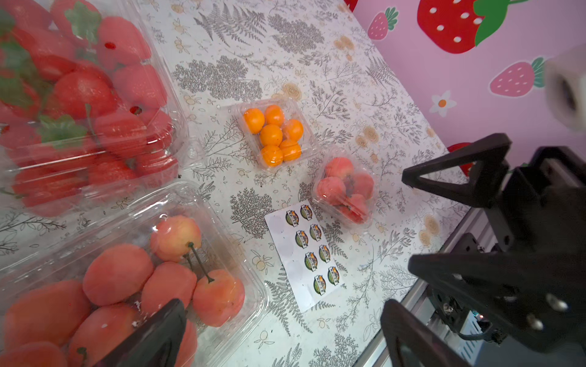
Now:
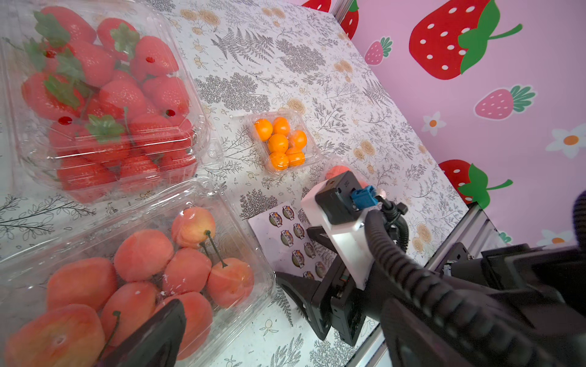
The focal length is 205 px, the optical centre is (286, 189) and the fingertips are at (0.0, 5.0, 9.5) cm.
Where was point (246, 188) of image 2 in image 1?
[236, 188]
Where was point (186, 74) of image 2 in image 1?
[160, 61]
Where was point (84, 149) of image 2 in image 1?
[40, 158]
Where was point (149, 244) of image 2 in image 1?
[123, 263]
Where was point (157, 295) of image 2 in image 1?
[133, 321]
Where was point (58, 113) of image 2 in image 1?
[8, 116]
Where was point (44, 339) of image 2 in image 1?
out of view
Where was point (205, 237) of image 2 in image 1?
[187, 250]
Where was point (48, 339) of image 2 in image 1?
out of view
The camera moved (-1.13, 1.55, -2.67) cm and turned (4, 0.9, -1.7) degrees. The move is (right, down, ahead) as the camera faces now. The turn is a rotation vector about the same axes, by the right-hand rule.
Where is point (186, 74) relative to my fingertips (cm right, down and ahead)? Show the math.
Match in image 1: (160, 61)
Lens distortion: small
Without the rotation = (160, 61) rotated by (-4, -0.9, 1.7) degrees = (164, 75)
Parallax in x = 164 − 186 = -22 px
Pixels from centre = 164 − 286 = -122 px
Depth = (focal length × move right − pixels from centre × move ahead) ÷ parallax = (205 × (-1.13) − (-122) × (-2.67)) ÷ (-22) = (-231.65 − 325.74) ÷ (-22) = -557.39 ÷ (-22) = 25.3 cm
Right of the camera ≈ -12.3 cm
Down from the camera ≈ -13.3 cm
From the fingertips = (right, down, depth) − fingertips = (-12.3, -13.3, 25.3) − (0.0, 5.0, 9.5) = (-12.3, -18.3, 15.8) cm
Between the fingers? no
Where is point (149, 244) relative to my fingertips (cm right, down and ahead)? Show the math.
Match in image 1: (123, 263)
Lens distortion: small
Without the rotation = (123, 263) rotated by (-4, -0.9, 1.7) degrees = (111, 276)
Parallax in x = 111 − 149 = -38 px
Pixels from centre = 111 − 286 = -175 px
Depth = (focal length × move right − pixels from centre × move ahead) ÷ parallax = (205 × (-1.13) − (-175) × (-2.67)) ÷ (-38) = (-231.65 − 467.25) ÷ (-38) = -698.9 ÷ (-38) = 18.4 cm
Right of the camera ≈ -12.2 cm
Down from the camera ≈ 4.6 cm
From the fingertips = (right, down, depth) − fingertips = (-12.2, 4.6, 18.4) − (0.0, 5.0, 9.5) = (-12.2, -0.4, 8.9) cm
Between the fingers? no
